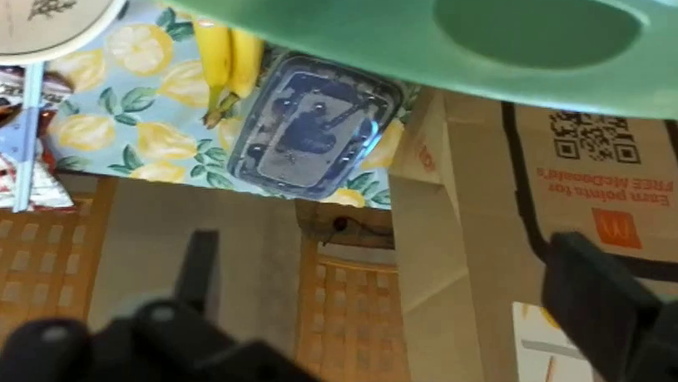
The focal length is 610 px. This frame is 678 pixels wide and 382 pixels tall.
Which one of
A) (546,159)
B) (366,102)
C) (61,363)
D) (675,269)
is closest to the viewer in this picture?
(61,363)

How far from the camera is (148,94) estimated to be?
73.0 cm

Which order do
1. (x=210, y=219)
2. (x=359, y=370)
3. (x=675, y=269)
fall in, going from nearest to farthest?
(x=675, y=269)
(x=359, y=370)
(x=210, y=219)

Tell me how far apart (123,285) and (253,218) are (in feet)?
1.211

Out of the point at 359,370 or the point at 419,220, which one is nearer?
the point at 419,220

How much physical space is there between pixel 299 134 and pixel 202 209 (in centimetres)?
95.4

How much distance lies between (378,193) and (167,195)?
0.866m

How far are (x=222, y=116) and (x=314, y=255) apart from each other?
769 millimetres

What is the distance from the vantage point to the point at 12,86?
692 millimetres

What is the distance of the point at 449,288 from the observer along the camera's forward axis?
55.1 cm

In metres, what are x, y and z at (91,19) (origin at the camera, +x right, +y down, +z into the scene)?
(-0.254, -0.176, 0.599)

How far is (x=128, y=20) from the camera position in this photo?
64.6 centimetres

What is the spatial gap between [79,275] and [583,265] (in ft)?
4.089

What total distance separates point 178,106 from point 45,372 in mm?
685

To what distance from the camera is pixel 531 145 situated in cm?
60.5

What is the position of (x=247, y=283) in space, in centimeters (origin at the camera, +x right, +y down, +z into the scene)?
(-22.7, 22.8, 149.1)

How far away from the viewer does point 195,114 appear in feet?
2.484

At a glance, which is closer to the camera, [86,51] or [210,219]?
[86,51]

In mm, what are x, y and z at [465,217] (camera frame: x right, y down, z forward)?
(108, 23, 543)

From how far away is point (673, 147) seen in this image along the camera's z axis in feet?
2.083

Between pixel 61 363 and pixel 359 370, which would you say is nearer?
pixel 61 363

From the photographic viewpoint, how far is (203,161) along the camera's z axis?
826 millimetres

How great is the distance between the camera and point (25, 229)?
1.257 meters
